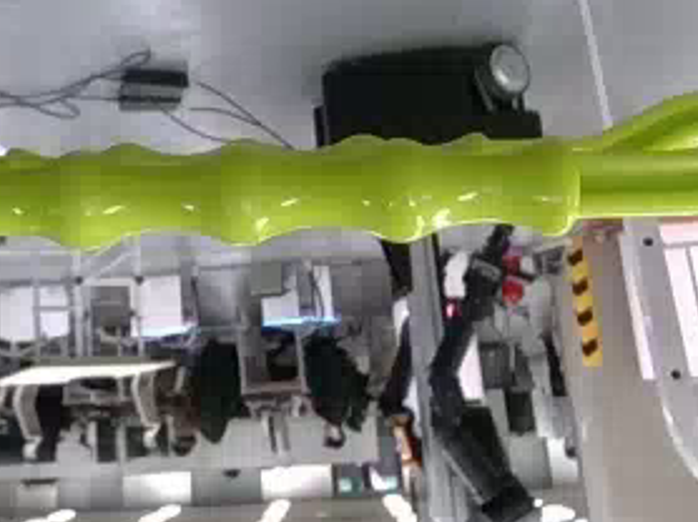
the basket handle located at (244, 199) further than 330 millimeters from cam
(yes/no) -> no
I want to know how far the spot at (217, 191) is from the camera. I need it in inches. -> 6.1 inches or so.
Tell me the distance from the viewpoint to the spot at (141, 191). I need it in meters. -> About 0.153 meters from the camera.
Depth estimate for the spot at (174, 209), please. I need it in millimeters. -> It's roughly 155 millimeters from the lens.
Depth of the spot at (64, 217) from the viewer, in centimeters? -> I'd estimate 15.1 centimeters.
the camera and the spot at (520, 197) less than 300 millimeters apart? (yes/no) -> yes
